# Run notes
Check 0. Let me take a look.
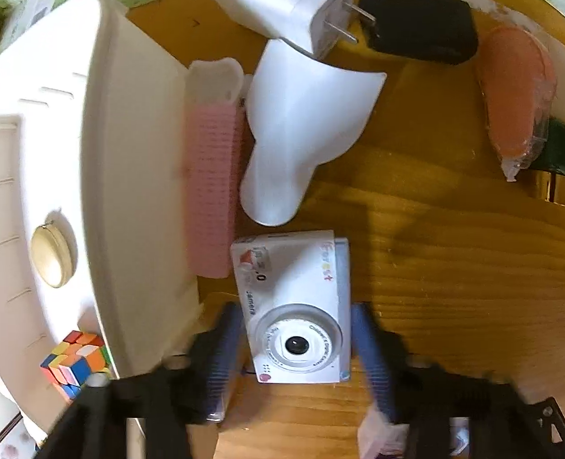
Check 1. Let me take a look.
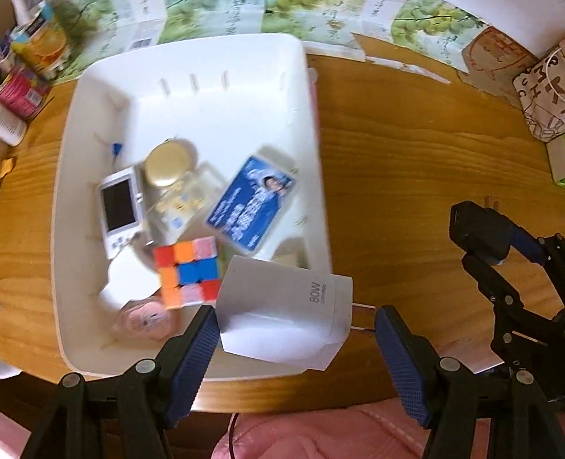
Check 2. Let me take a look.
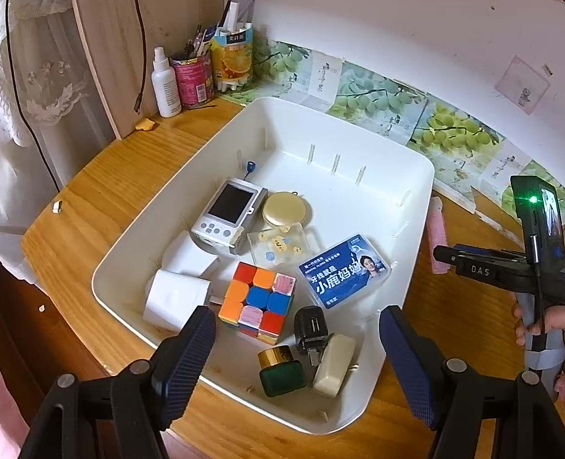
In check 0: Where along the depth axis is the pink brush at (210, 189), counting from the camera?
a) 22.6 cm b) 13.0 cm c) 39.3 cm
b
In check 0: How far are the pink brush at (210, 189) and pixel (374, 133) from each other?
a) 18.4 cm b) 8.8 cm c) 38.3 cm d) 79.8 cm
b
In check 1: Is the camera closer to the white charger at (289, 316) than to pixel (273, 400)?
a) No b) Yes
b
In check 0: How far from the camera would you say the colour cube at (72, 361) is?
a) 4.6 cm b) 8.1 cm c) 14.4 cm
c
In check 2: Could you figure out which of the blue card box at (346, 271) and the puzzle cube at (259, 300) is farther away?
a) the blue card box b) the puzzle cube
a
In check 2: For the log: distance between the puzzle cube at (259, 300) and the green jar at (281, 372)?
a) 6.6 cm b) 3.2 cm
a
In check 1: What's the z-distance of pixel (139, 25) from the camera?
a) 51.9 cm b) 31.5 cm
b
